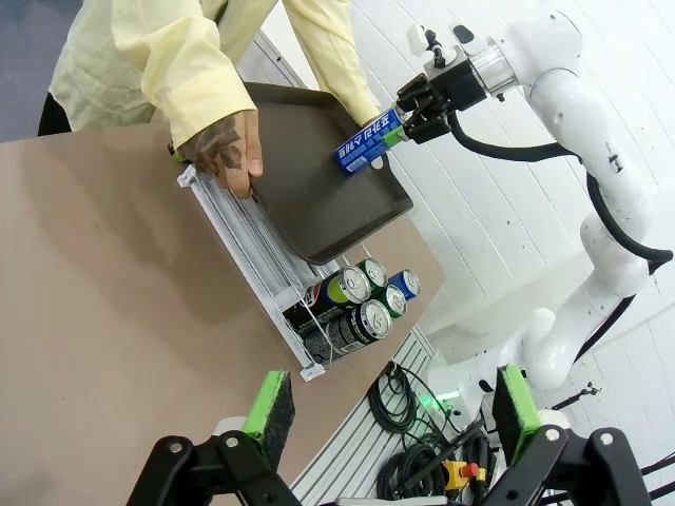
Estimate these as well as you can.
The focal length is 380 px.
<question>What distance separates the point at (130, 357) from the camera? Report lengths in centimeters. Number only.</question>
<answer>38.7</answer>
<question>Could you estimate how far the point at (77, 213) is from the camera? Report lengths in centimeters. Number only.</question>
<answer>41.2</answer>
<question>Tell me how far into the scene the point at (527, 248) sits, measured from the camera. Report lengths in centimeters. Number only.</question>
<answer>185.3</answer>
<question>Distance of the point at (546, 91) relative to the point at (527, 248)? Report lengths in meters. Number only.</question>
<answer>1.596</answer>
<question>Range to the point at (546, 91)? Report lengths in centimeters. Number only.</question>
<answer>43.9</answer>
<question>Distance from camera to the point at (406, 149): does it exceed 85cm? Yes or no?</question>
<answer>yes</answer>
